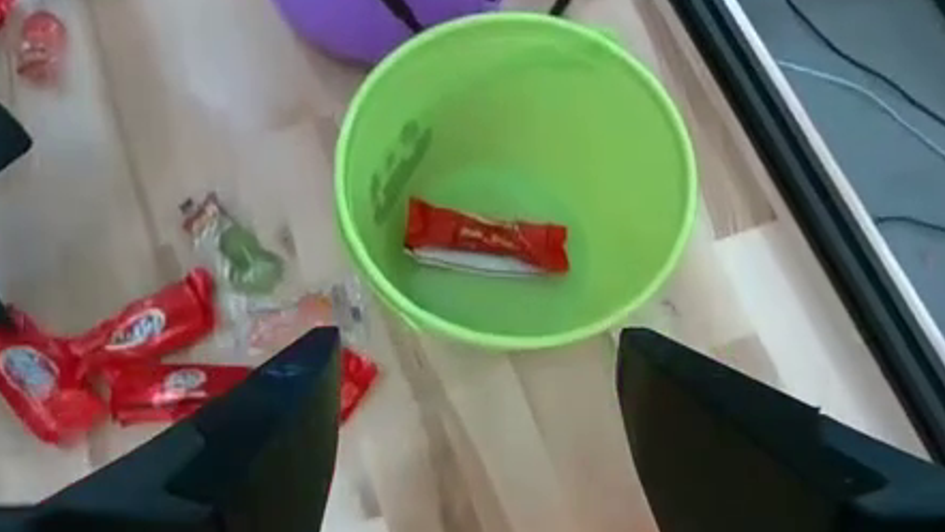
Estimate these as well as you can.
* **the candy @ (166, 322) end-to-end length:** 6.9 cm
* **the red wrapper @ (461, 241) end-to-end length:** 8.7 cm
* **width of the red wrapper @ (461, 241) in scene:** 2.9 cm
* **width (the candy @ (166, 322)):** 3.3 cm
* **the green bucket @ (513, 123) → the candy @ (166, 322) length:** 21.0 cm
